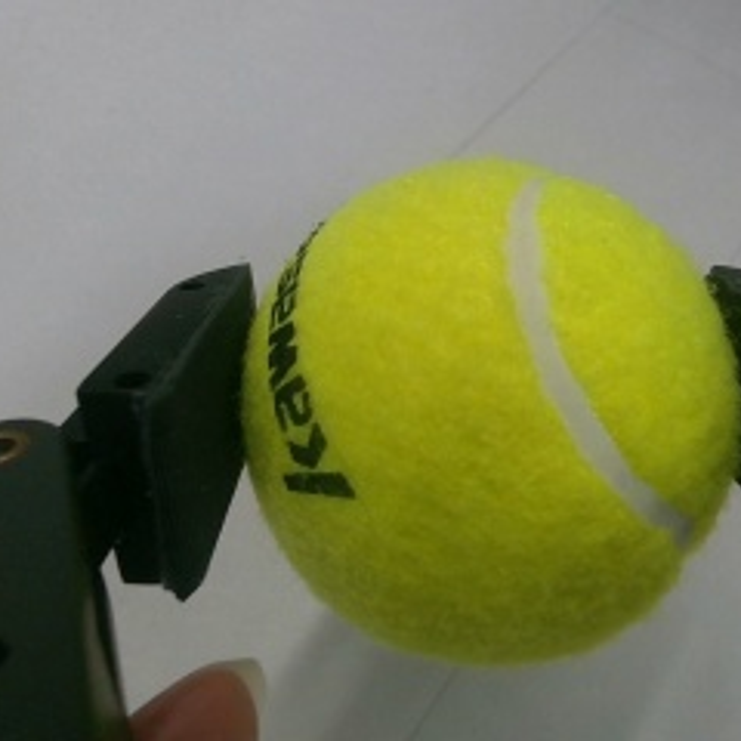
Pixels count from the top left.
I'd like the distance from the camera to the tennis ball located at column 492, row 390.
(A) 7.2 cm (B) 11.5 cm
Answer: (A)
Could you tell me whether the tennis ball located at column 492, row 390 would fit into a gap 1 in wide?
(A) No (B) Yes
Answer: (A)
